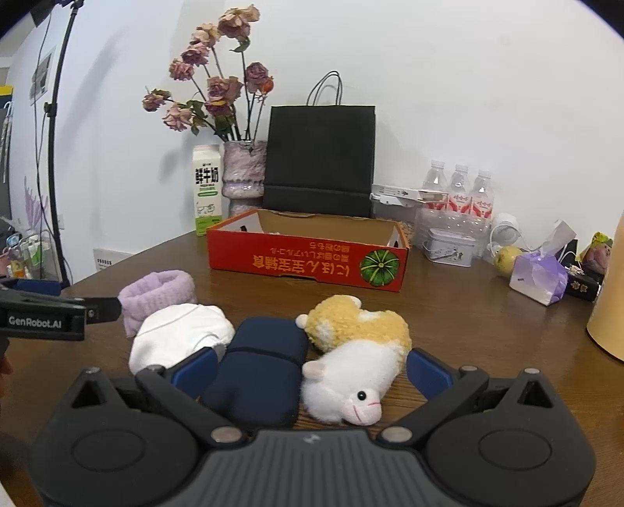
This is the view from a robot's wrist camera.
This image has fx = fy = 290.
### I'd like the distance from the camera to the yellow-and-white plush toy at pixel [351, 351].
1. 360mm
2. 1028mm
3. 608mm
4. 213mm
4

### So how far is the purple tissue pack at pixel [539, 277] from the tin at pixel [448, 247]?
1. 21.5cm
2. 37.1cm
1

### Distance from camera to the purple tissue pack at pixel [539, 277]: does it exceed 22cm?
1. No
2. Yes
2

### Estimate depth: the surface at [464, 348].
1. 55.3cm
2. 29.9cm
2

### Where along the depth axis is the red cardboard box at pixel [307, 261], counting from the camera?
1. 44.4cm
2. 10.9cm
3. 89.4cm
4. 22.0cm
1

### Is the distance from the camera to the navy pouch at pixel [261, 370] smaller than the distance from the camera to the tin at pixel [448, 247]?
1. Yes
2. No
1

